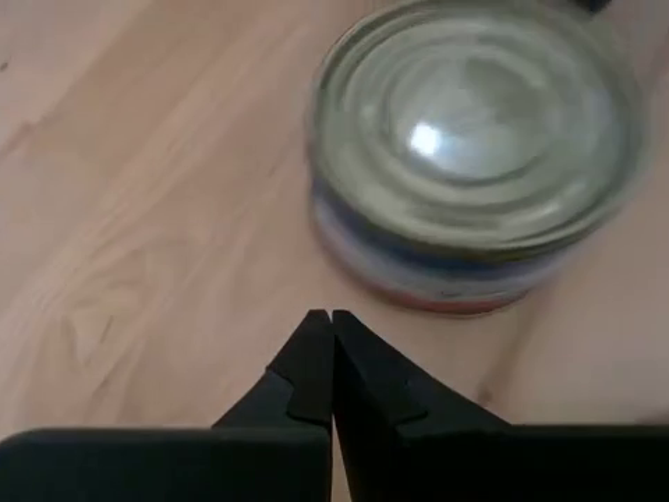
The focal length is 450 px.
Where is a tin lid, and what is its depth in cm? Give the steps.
Pixel: (477, 127)
Edges: (310, 125), (644, 125)
Span in pixels = 644 - 310 = 334 px
Real span ≈ 7.8 cm
Distance from the camera = focal length × real span / span in pixels = 450 × 7.8 / 334 = 10.5 cm
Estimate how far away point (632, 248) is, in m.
0.140
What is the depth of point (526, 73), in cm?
11.2
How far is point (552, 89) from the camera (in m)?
0.110
